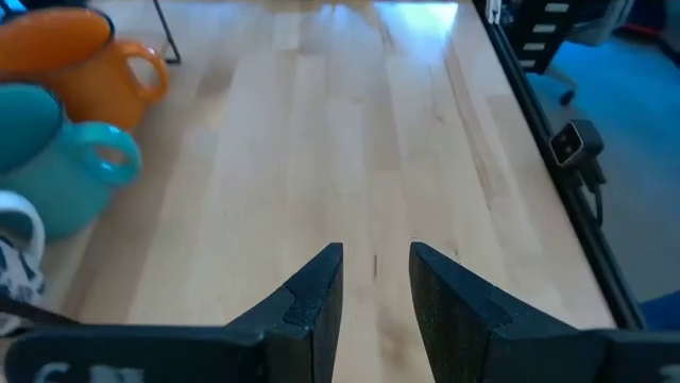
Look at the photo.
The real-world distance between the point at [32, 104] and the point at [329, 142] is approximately 30.0 cm.
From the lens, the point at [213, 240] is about 36.9 cm away.
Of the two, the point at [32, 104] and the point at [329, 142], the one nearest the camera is the point at [32, 104].
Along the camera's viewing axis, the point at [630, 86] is 182.5 cm out.
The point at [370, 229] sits 38.3 cm from the camera.
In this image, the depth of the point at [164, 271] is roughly 34.9 cm.
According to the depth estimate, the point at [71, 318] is 32.0 cm from the camera.
